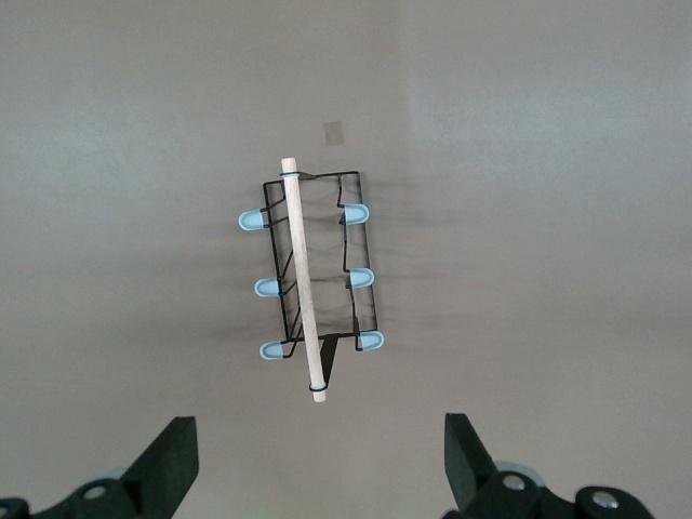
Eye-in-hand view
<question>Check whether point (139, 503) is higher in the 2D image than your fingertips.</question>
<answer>No</answer>
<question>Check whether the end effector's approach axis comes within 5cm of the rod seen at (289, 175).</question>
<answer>No</answer>
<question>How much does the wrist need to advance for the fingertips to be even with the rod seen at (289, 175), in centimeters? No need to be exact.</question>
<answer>Approx. 24cm</answer>
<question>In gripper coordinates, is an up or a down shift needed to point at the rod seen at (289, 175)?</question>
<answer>Up</answer>
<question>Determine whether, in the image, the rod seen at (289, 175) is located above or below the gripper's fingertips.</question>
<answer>Above</answer>
